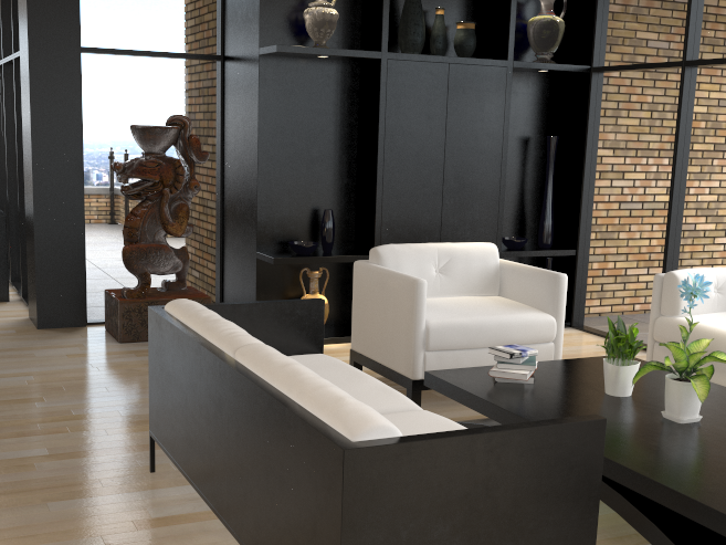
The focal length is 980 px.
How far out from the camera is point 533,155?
7.95 meters

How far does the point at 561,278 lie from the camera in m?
5.61

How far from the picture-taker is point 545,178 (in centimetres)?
803

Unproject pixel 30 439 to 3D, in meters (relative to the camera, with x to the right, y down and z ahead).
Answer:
(-1.61, 0.81, 4.66)

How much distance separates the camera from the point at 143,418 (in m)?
5.07

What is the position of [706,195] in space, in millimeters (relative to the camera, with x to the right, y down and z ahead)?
(2319, -518, 6667)

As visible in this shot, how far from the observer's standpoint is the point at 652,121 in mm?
7128

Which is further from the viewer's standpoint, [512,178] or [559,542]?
[512,178]

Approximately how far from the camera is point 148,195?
6.95m

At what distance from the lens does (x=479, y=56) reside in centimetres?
760

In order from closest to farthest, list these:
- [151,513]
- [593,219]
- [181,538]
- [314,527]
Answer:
[314,527] → [181,538] → [151,513] → [593,219]

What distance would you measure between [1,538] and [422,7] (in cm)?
513

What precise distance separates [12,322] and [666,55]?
17.0ft

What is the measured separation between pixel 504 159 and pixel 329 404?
5.08 metres

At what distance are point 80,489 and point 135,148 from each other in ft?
12.8

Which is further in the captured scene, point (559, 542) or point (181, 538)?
point (181, 538)

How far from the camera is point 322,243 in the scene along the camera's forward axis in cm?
712

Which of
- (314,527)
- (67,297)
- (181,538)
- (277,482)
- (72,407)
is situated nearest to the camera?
(314,527)

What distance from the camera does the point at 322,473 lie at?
8.19 ft

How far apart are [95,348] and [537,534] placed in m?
4.58

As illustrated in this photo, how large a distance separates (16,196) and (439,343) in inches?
205

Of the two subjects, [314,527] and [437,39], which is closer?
[314,527]

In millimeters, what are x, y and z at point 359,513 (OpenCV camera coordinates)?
(-8, 603, 2412)
